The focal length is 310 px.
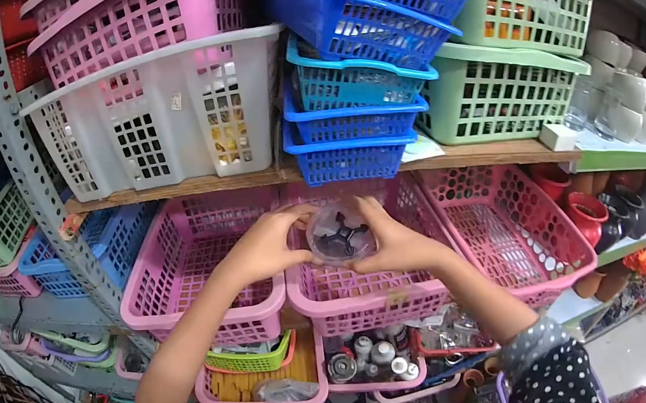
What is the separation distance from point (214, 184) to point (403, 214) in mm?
556

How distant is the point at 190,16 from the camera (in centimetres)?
26.0

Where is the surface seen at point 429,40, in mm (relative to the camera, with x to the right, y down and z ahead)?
(88, -137, 225)

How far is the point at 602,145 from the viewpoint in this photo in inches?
17.44

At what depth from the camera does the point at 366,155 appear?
30.7 centimetres

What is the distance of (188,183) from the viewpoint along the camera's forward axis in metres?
0.362

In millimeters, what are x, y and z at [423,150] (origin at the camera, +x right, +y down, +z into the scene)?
(125, -65, 370)

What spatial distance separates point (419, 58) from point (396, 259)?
22.3cm

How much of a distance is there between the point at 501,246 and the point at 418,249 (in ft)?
1.595

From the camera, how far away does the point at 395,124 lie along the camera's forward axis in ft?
0.934

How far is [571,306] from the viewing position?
3.104ft

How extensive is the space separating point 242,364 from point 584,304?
1352mm

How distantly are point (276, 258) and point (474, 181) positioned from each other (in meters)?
0.674

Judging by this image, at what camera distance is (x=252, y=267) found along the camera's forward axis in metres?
0.351

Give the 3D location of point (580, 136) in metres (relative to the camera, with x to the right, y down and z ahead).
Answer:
(0.527, -0.145, 0.467)

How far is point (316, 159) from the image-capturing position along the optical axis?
30.4cm

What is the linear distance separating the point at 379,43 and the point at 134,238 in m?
0.679

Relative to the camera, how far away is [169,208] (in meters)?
0.733
